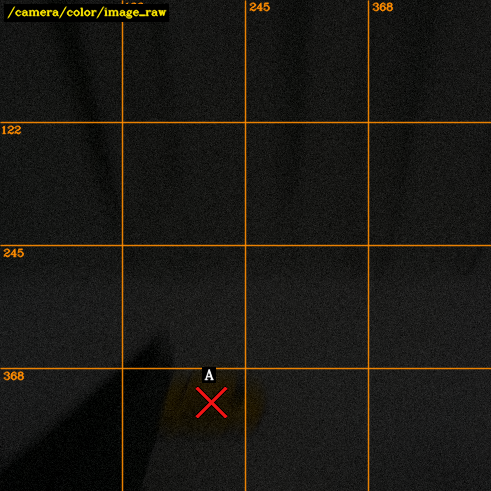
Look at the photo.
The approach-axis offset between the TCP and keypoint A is 0.167 m.
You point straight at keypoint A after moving 0.071 m to the left and 0.225 m down.
